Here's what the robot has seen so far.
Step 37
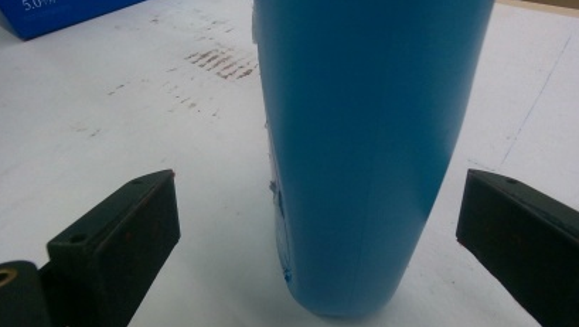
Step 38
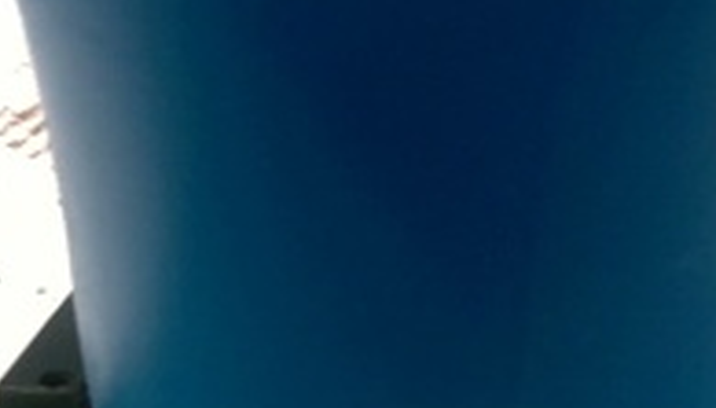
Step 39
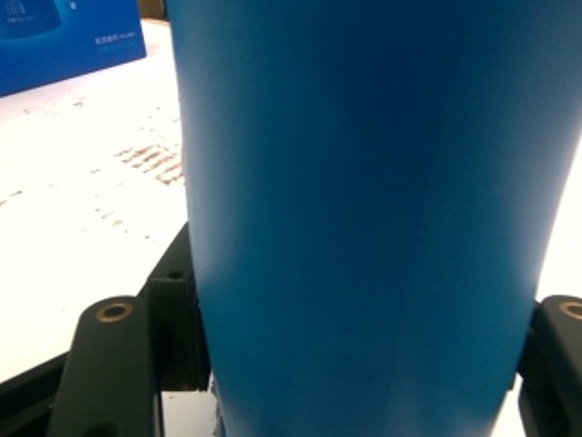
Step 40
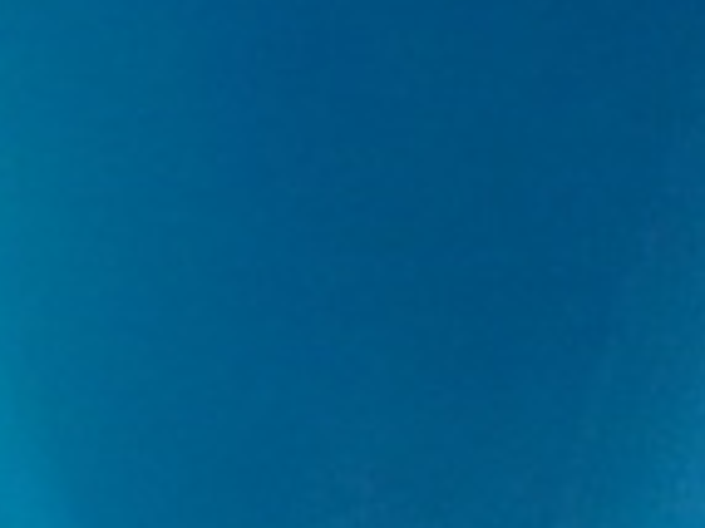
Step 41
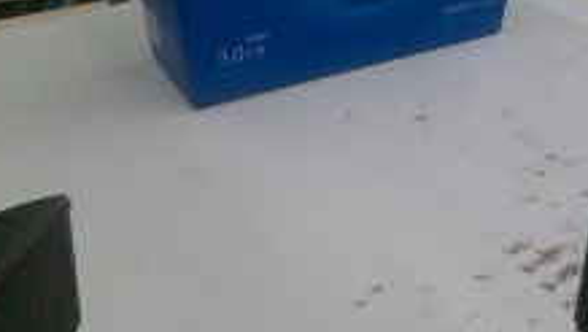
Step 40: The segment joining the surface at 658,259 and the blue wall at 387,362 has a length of 12 mm.
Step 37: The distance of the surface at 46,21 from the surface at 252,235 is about 431 mm.
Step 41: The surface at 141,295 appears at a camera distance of 298 mm.
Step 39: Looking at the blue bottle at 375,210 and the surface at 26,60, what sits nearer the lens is the blue bottle at 375,210.
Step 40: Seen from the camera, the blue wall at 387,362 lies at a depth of 47 mm.
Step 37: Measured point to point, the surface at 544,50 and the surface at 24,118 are 494 mm apart.
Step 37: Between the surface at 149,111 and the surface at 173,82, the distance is 45 mm.
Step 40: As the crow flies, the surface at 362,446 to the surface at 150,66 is 19 mm.
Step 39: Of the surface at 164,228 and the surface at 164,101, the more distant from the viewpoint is the surface at 164,101.
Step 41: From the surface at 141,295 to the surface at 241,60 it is 215 mm.
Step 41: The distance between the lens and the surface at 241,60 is 450 mm.
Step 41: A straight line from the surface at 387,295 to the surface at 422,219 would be 61 mm long.
